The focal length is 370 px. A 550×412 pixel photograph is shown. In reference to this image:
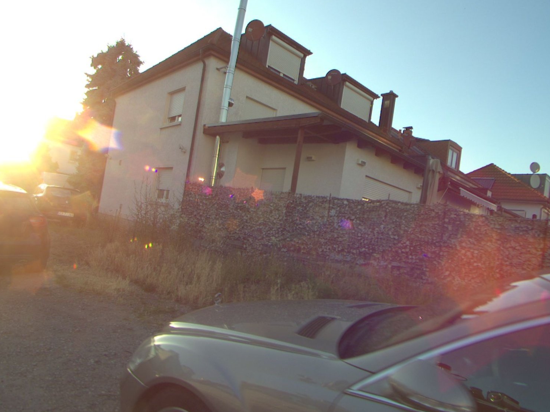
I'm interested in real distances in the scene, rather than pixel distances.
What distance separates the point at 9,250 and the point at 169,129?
8.00m

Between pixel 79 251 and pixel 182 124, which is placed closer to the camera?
pixel 79 251

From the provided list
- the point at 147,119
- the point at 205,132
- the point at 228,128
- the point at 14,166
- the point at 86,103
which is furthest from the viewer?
the point at 14,166

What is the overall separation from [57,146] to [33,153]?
4204 millimetres

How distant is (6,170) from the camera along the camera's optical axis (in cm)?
2871

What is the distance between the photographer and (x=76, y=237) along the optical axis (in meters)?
11.3

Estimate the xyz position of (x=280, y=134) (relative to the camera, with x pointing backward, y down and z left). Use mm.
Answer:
(-9397, -1769, -142)

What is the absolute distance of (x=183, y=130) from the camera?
12.0 m

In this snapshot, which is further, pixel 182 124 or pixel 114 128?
pixel 114 128

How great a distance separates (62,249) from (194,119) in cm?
517

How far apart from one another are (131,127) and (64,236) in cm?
597

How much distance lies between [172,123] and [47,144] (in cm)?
2678

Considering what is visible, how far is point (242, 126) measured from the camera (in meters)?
9.72

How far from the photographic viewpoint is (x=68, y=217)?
1310 centimetres

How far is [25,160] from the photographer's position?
29400 millimetres

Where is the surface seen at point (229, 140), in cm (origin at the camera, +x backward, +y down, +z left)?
(-1104, -190, 135)

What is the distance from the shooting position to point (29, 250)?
567 cm

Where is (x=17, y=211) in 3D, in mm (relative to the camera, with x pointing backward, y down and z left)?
(-5649, 81, 3910)

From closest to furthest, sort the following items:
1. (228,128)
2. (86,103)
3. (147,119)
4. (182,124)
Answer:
(228,128)
(182,124)
(147,119)
(86,103)

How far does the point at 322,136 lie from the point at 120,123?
11637 mm

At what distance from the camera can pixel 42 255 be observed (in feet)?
19.2

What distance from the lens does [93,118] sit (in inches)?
820

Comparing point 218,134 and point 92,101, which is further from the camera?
point 92,101
